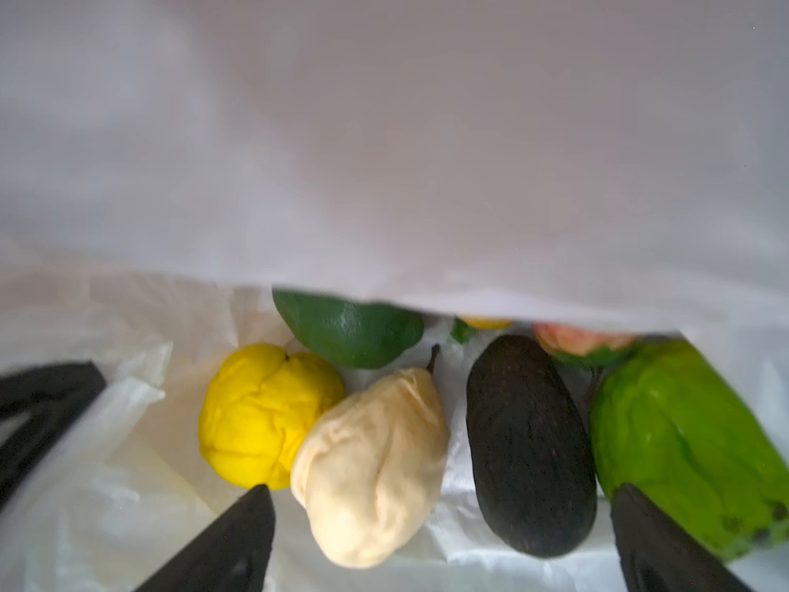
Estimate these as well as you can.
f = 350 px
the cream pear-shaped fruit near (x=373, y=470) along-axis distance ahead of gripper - 34 mm
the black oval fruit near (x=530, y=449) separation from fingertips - 52 mm
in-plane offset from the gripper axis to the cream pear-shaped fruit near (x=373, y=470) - 29 mm to the left and 28 mm down
